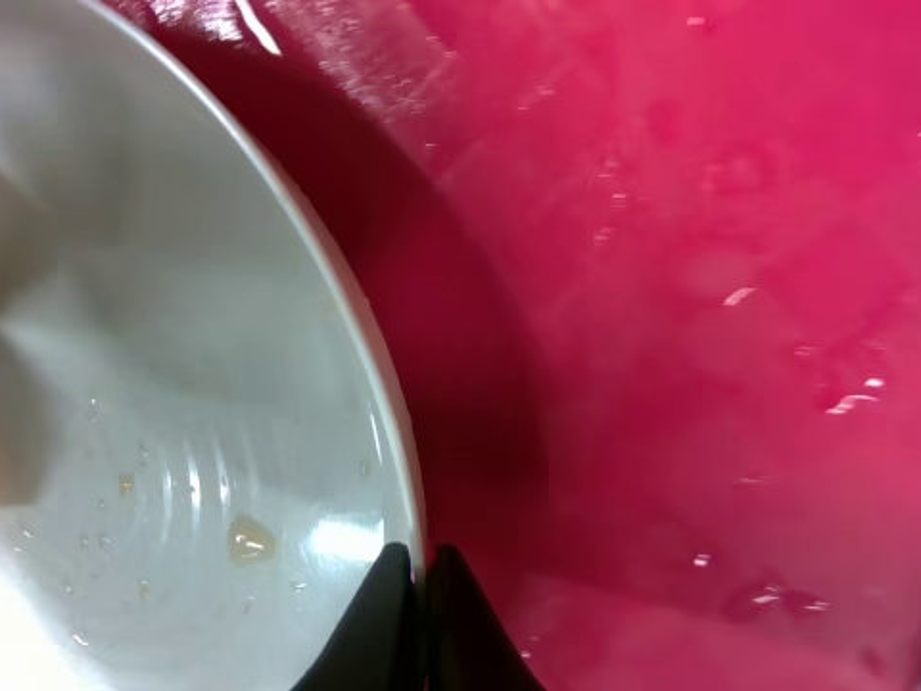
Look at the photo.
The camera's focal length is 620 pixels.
Report the horizontal and vertical correction that brings the gripper in line with the white plate @ x=188, y=405. Round it. Answer: 4 cm to the left / 1 cm up
What's the distance to the white plate @ x=188, y=405 from the camera position? Round it. Answer: roughly 11 cm
